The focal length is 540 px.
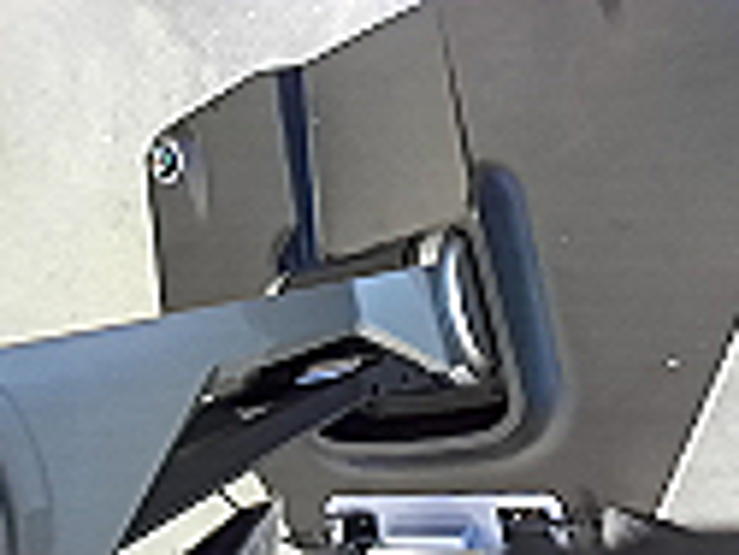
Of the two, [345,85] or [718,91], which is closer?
[718,91]

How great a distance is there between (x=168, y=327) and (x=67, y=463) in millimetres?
55

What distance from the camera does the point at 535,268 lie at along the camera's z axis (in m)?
0.410

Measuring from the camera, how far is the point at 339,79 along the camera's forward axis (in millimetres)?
593

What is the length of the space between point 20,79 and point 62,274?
0.460m

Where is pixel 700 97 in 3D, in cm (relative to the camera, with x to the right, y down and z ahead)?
(23.1, -12.6, 36.8)

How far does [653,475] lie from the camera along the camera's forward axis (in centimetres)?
36.9

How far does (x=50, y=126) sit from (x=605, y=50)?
1196 mm

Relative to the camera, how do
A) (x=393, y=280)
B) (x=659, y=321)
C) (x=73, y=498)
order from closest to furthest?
(x=73, y=498), (x=393, y=280), (x=659, y=321)

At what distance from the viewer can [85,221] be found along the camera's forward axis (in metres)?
1.153

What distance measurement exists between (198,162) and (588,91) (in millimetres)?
436

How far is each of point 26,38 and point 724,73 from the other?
1.376 m

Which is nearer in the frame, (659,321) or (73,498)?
(73,498)

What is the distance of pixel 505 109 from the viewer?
437 millimetres

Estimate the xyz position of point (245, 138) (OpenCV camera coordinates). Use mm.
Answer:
(-139, -156, 601)

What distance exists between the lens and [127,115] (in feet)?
3.493

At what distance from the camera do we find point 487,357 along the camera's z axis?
387 mm

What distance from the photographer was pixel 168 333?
0.191m

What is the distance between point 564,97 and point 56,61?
1.161 meters

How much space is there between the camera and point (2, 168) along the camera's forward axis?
1292 millimetres

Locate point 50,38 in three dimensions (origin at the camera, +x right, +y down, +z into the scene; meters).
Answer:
(-0.690, -0.519, 1.163)

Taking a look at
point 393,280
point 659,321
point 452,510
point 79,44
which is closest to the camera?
point 393,280

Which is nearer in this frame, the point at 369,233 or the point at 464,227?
the point at 464,227
